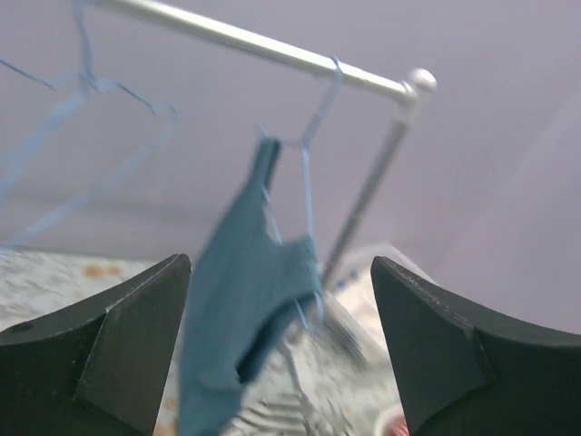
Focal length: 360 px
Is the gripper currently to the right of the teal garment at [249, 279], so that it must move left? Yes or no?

yes

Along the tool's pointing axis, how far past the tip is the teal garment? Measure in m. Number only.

0.177

